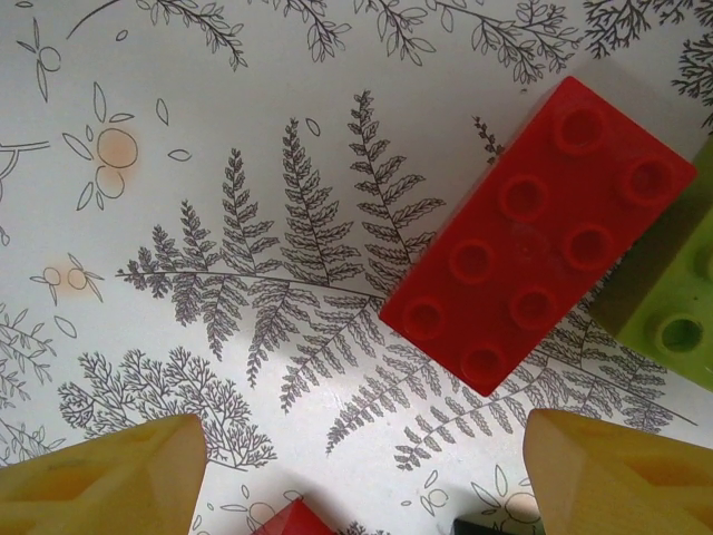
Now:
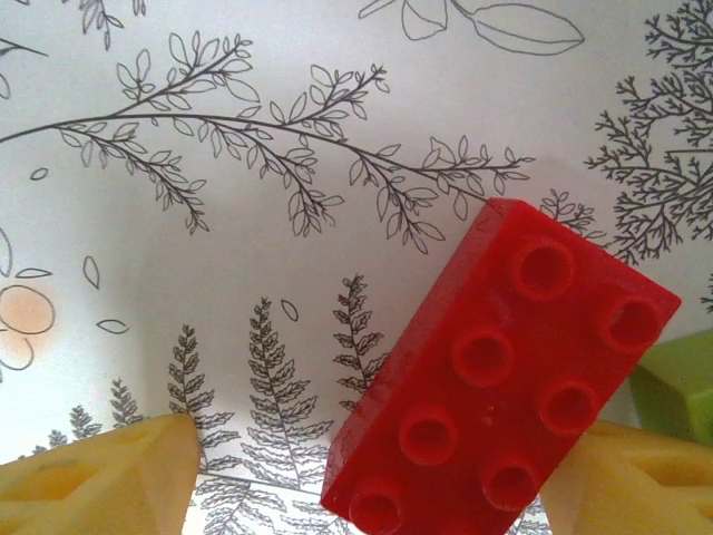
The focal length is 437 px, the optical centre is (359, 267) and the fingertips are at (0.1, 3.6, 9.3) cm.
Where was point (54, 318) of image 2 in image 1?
[137, 153]
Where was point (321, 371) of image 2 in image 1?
[340, 178]
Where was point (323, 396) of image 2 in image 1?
[343, 200]
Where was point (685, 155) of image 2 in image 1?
out of view
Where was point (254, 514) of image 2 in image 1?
[294, 310]
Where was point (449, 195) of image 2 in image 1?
[436, 11]
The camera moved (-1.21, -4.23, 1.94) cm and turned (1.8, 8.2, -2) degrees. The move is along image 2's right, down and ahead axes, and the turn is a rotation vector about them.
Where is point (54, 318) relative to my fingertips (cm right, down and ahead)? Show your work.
In image 1: (137, 153)
Lens distortion: small
Corrected for the turn = (137, 153) rotated by (-1.8, -8.2, 2) degrees = (58, 149)
Shift in y = 149 - 318 = -169 px
Pixels from centre = 149 - 267 = -118 px
Depth = (focal length * move down - pixels from centre * move ahead) / shift = (437 * (-4.23) - (-118) * 1.94) / (-169) = (-1848.51 - (-228.92)) / (-169) = -1619.59 / (-169) = 9.6 cm
Right of the camera = (x - centre x) * depth / focal length = (54 - 359) * 9.6 / 437 = -6.7 cm
Down from the camera = (y - centre y) * depth / focal length = (318 - 267) * 9.6 / 437 = 1.1 cm
Offset = (right, down, depth) - fingertips = (-6.7, 1.1, 9.6) - (0.1, 3.6, 9.3) = (-6.8, -2.5, 0.3) cm
Would closing now pinch that exact spot? no
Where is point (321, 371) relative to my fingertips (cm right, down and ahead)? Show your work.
In image 1: (340, 178)
Lens distortion: small
Corrected for the turn = (340, 178) rotated by (-1.8, -8.2, 2) degrees = (280, 189)
Shift in y = 189 - 371 = -182 px
Pixels from centre = 189 - 267 = -78 px
Depth = (focal length * move down - pixels from centre * move ahead) / shift = (437 * (-4.23) - (-78) * 1.94) / (-182) = (-1848.51 - (-151.32)) / (-182) = -1697.19 / (-182) = 9.3 cm
Right of the camera = (x - centre x) * depth / focal length = (321 - 359) * 9.3 / 437 = -0.8 cm
Down from the camera = (y - centre y) * depth / focal length = (371 - 267) * 9.3 / 437 = 2.2 cm
Offset = (right, down, depth) - fingertips = (-0.8, 2.2, 9.3) - (0.1, 3.6, 9.3) = (-0.9, -1.4, 0.0) cm
Would closing now pinch that exact spot? maybe
